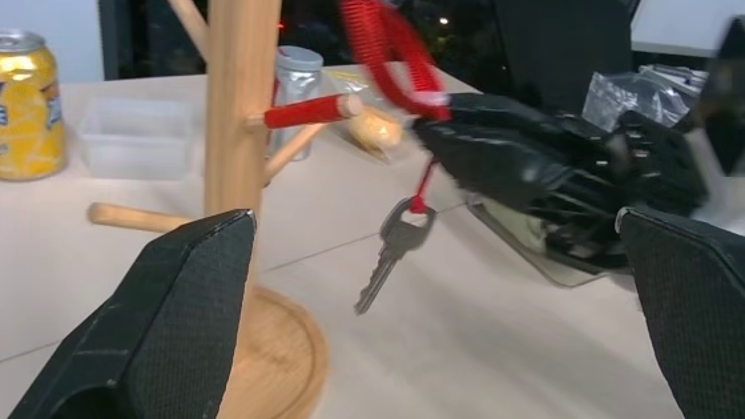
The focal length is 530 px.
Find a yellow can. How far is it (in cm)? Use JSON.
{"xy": [11, 103], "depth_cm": 42.5}
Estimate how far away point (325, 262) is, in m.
0.45
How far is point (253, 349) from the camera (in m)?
0.34
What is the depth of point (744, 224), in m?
0.18
